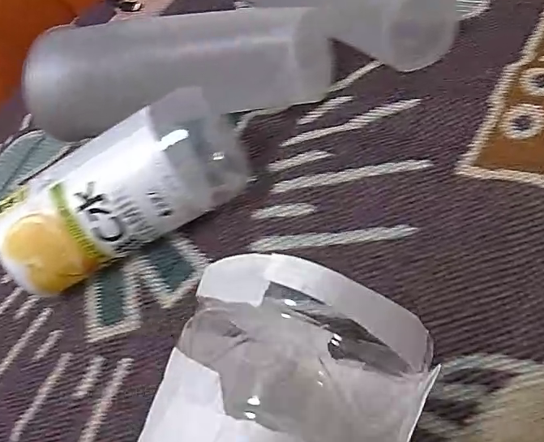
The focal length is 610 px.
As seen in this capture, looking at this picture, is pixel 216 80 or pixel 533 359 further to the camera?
pixel 216 80

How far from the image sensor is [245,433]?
121 mm

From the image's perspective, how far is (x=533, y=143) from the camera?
0.26 m

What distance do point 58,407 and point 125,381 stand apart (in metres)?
0.04

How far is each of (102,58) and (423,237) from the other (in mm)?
218

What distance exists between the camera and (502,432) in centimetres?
18.5

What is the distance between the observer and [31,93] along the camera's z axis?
361 mm

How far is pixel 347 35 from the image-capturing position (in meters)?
0.33

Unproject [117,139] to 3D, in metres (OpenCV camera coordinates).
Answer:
(-0.072, -0.040, 0.279)

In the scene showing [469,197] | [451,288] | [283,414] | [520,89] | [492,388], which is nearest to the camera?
[283,414]

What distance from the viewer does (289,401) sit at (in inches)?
4.91

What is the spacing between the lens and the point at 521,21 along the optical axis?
0.32m

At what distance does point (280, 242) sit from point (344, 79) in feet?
0.38

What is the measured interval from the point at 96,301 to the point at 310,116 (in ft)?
0.50

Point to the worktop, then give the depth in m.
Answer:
(506, 290), 0.218 m

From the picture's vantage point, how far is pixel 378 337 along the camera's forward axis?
132 millimetres

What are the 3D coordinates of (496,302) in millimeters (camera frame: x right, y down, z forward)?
(85, 29, 217)

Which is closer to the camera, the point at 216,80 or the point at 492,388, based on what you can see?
the point at 492,388
